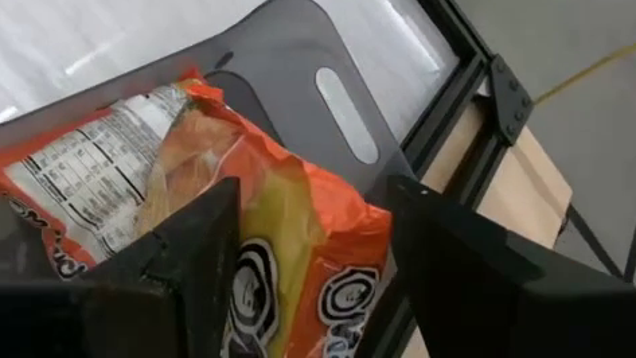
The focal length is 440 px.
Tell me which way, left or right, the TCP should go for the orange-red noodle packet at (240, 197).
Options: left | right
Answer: left
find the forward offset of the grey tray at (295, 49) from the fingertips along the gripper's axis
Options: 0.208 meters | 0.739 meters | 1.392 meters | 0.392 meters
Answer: 0.208 meters
